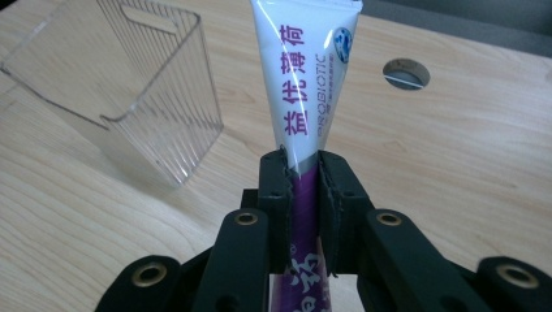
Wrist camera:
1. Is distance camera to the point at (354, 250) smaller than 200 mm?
Yes
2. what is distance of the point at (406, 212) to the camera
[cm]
23.1 cm
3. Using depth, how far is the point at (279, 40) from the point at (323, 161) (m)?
0.043 m
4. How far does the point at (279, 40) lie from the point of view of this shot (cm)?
9.3 cm
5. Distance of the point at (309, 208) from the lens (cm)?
9.2 cm
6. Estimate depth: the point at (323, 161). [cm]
9.5 cm
